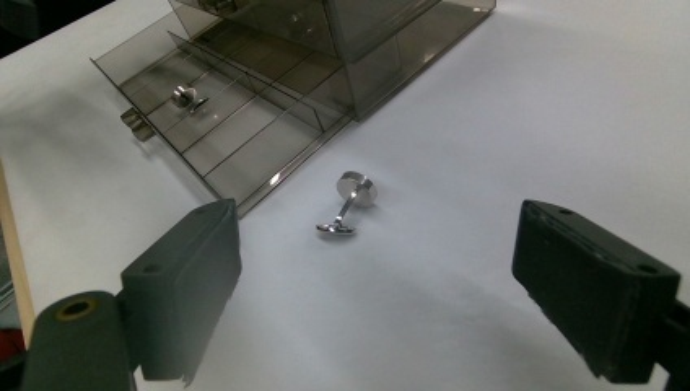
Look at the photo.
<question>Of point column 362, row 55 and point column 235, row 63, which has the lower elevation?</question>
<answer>point column 235, row 63</answer>
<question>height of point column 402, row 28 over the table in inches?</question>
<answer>approx. 1.3in</answer>
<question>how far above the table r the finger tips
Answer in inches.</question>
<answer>approx. 1.4in</answer>
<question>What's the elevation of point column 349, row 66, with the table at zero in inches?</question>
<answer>approx. 1.4in</answer>
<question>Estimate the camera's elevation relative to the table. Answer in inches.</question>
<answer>approx. 5.0in</answer>
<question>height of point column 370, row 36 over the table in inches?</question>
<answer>approx. 1.6in</answer>
